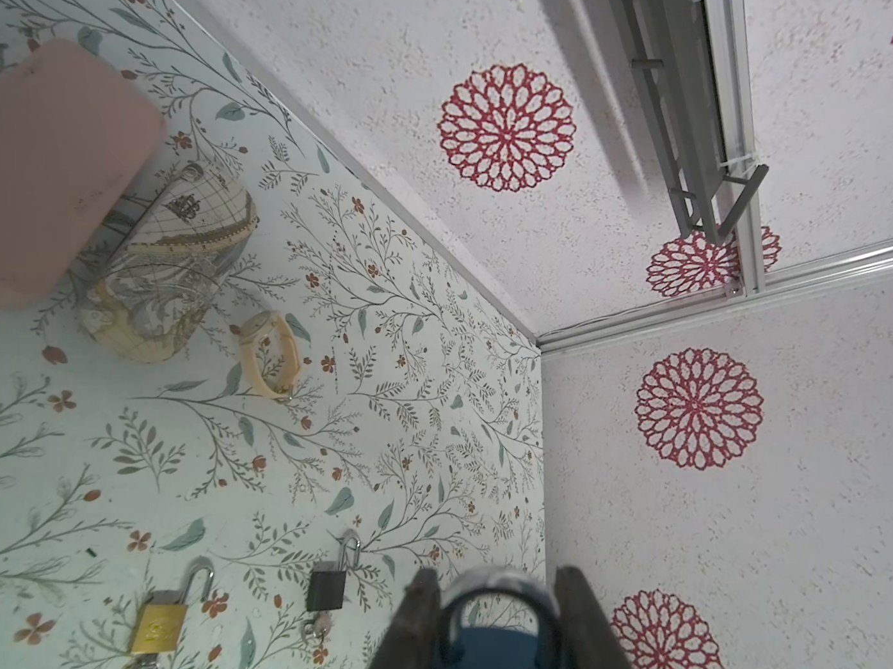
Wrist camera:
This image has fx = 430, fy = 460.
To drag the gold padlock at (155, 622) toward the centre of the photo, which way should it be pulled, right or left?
right

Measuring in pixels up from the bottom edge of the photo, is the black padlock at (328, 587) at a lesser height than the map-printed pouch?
yes

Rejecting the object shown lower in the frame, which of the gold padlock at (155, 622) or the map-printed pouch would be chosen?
the map-printed pouch

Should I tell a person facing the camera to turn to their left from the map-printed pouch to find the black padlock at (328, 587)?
yes

